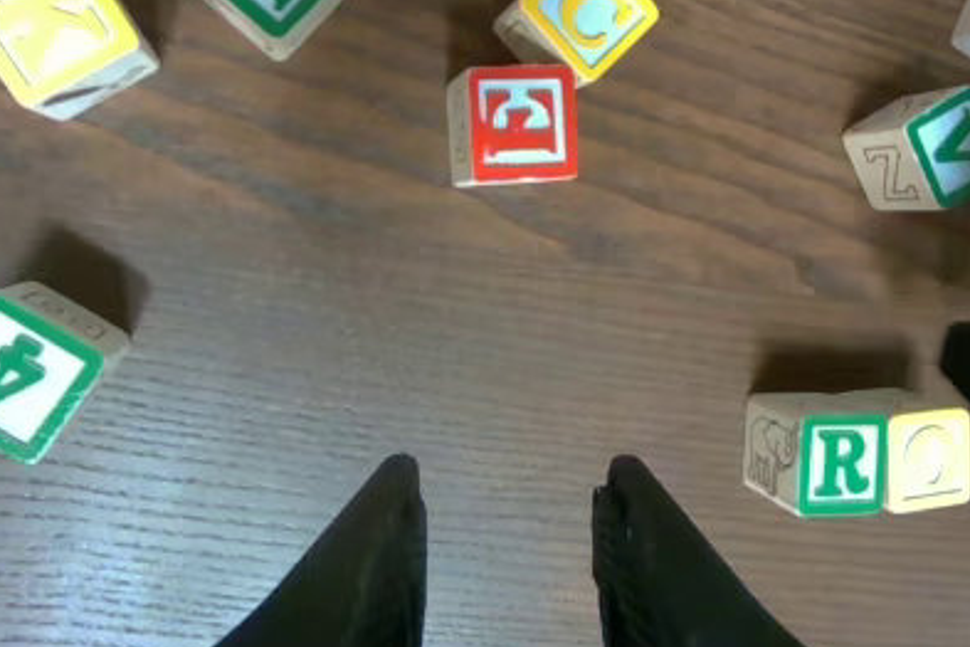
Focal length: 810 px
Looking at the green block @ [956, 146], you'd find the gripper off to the left in this shot.
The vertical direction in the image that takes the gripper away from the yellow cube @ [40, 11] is down.
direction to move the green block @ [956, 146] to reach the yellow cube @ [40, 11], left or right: left
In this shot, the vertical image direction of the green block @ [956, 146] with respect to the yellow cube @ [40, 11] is down.
